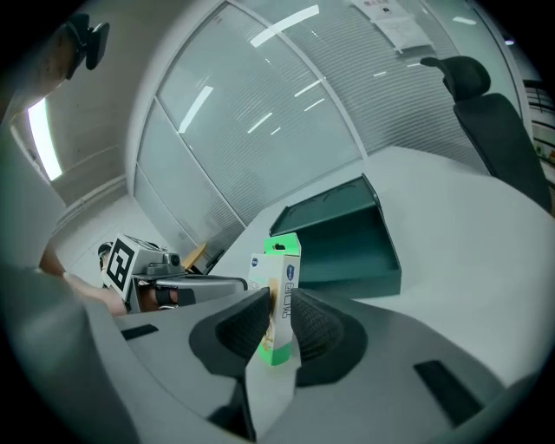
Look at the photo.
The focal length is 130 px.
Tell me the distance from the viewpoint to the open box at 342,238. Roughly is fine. That's 26 centimetres.
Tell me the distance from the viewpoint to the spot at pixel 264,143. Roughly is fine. That's 81 centimetres.
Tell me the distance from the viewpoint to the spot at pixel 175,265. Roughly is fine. That's 17 centimetres.
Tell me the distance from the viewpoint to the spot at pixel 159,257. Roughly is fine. That's 16 centimetres.
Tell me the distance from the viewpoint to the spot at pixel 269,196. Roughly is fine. That's 103 centimetres.
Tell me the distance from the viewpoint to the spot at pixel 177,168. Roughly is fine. That's 116 centimetres.
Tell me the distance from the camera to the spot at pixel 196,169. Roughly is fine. Somewhere near 110 centimetres.
